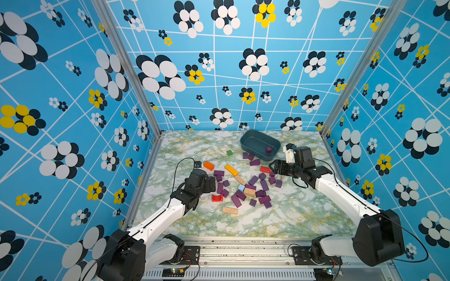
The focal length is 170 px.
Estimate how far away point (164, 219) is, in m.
0.51
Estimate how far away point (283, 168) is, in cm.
76.4
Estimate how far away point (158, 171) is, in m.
1.04
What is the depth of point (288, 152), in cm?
79.3
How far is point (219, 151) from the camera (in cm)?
112.3
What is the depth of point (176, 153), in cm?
112.1
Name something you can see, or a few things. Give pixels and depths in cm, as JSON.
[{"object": "purple flat brick", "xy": [262, 200], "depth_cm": 91.7}, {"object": "purple wedge near bin", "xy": [256, 162], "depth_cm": 107.1}, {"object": "red arch brick", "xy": [214, 198], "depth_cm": 89.8}, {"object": "yellow long brick", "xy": [231, 170], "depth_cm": 103.0}, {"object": "natural wood brick", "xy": [227, 209], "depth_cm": 87.1}, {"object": "small purple cube", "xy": [267, 204], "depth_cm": 89.4}]
